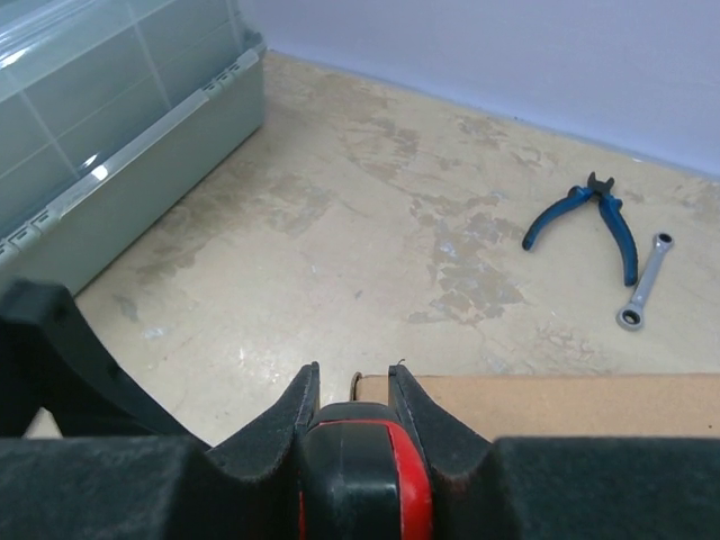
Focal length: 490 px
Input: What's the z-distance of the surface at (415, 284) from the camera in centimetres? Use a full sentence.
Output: In this image, the depth of the surface at (415, 284) is roughly 47.9 centimeters.
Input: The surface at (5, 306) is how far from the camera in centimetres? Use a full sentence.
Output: The surface at (5, 306) lies at roughly 15.6 centimeters from the camera.
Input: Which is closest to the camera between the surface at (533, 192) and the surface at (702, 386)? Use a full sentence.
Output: Between the surface at (533, 192) and the surface at (702, 386), the one closer to the camera is the surface at (702, 386).
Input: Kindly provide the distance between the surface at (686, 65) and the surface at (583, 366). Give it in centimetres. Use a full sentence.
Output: The distance of the surface at (686, 65) from the surface at (583, 366) is about 36.7 centimeters.
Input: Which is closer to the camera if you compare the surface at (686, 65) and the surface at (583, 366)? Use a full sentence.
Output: Of the surface at (686, 65) and the surface at (583, 366), the shallower in depth is the surface at (583, 366).
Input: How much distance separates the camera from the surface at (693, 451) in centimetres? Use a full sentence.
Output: The surface at (693, 451) is at a depth of 3.5 centimeters.
